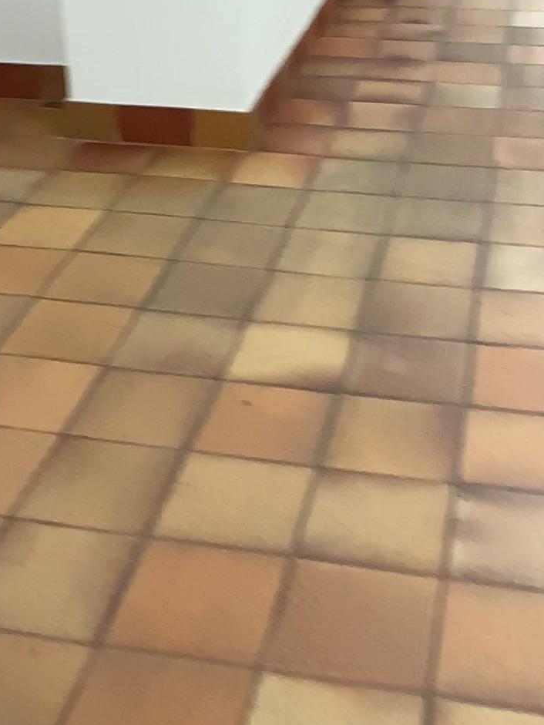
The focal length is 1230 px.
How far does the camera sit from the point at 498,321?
2731 millimetres

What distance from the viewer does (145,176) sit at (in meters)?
3.44

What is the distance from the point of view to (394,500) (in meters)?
2.20

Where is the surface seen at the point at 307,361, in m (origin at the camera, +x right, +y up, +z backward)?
(0.07, 0.00, -2.60)

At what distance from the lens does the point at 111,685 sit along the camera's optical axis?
1.83 metres

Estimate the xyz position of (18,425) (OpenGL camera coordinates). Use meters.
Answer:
(-0.49, -0.12, -2.40)

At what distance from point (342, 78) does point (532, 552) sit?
249 cm

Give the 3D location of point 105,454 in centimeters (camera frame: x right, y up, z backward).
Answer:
(-31, -17, -232)

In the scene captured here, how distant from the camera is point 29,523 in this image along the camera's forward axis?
7.03ft

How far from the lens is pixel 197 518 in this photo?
2161 mm

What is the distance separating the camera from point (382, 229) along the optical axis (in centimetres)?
314

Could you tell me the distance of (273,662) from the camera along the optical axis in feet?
6.12

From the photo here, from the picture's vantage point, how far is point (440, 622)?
1939 millimetres
